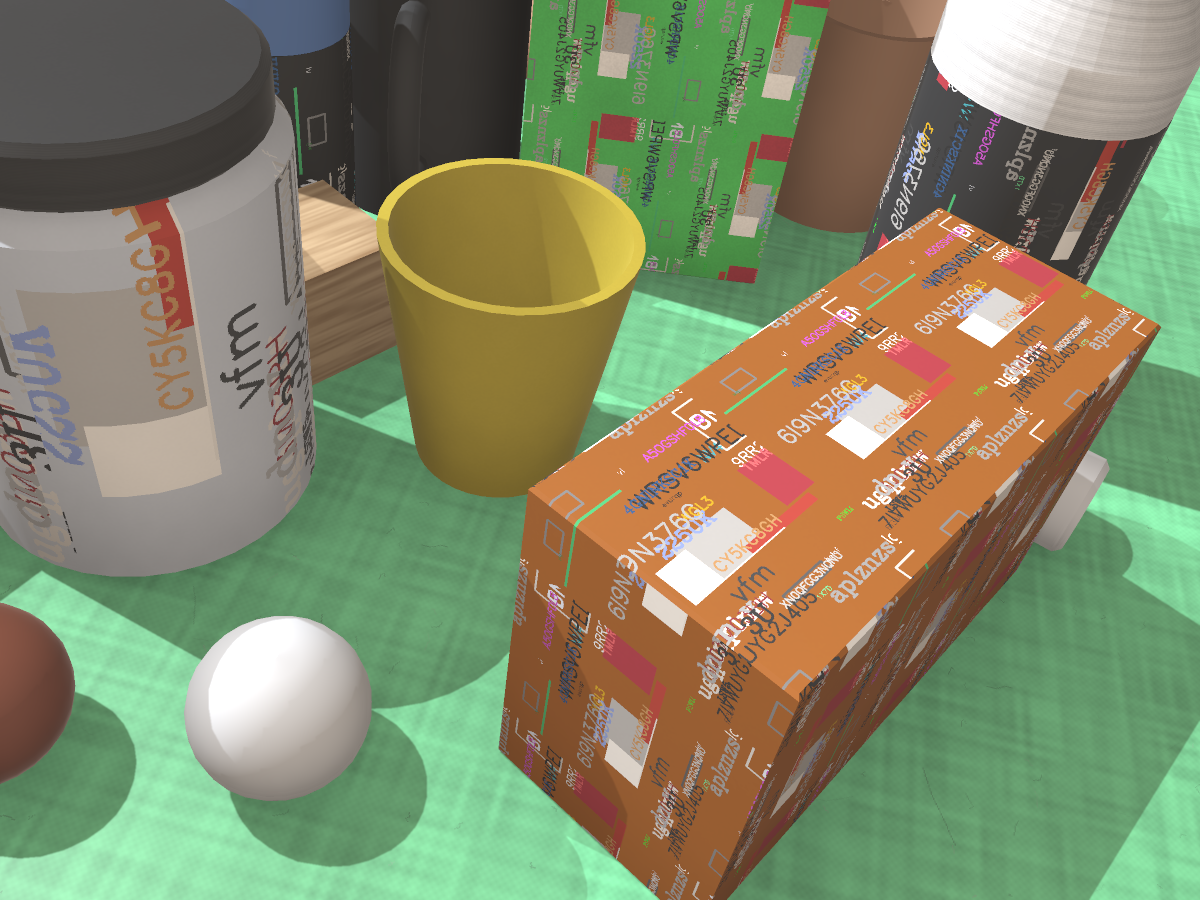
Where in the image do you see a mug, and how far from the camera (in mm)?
[452,91], 389 mm

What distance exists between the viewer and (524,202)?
1.071 feet

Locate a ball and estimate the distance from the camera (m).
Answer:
(278, 708), 0.236 m

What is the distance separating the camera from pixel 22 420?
0.255 meters

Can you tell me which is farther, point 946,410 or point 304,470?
point 304,470

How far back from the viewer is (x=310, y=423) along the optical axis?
313 mm

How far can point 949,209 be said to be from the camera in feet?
1.083

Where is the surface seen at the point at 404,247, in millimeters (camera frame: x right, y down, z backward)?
(-52, -54, -310)

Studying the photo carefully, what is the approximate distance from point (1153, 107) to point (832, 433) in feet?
0.482

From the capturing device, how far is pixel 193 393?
0.259m

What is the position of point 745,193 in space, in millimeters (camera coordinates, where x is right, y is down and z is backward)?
(50, -88, -395)

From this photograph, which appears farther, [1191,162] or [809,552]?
[1191,162]

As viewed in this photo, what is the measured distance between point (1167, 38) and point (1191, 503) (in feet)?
0.493

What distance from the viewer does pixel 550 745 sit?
10.07 inches

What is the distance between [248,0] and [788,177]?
212 mm

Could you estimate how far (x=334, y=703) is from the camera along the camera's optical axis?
243 millimetres

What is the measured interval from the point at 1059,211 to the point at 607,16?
145 mm

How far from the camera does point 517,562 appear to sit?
12.51 inches
